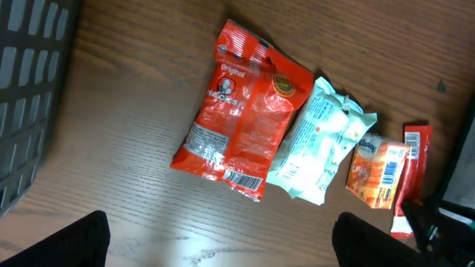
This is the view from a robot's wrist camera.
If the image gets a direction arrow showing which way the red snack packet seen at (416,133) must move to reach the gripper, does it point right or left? left
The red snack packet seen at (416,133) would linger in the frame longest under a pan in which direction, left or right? right
